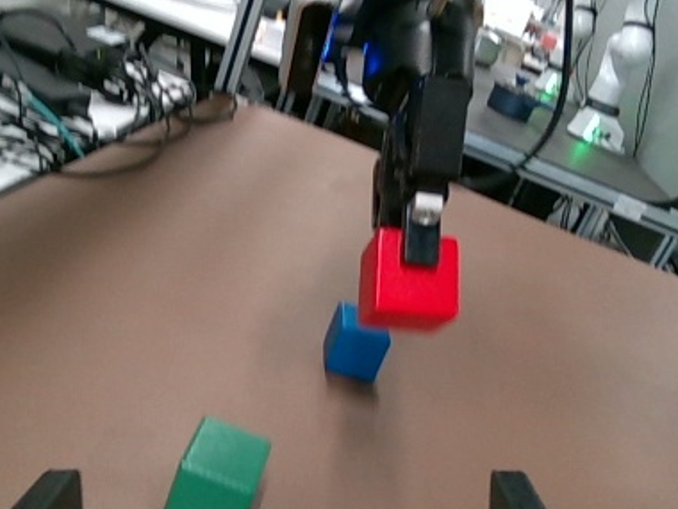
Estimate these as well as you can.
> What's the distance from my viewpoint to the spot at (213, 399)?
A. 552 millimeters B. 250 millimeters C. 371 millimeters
A
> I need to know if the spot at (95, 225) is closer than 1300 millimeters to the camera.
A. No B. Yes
B
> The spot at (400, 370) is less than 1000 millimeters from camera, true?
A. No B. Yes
B
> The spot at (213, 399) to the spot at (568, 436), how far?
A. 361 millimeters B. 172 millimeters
A
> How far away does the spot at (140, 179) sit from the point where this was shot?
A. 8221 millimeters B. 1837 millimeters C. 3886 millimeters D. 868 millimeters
D
